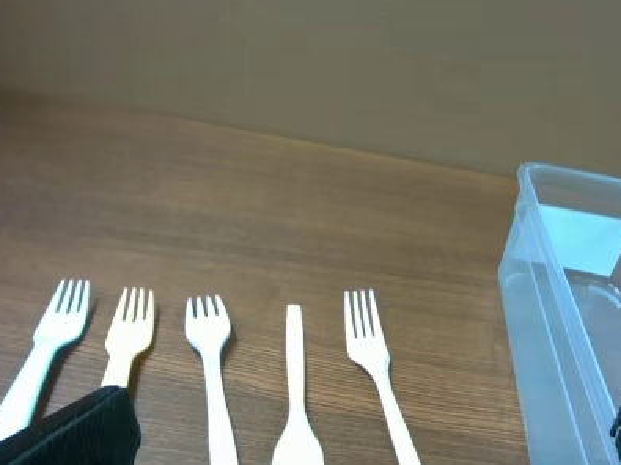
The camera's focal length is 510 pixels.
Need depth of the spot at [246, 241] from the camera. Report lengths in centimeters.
43.9 centimeters
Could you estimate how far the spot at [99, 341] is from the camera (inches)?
13.1 inches
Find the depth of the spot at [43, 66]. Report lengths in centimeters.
65.5 centimeters
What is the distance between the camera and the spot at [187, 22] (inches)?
23.2 inches
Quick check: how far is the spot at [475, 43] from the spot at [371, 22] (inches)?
4.5 inches
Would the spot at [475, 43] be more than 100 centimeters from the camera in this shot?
No
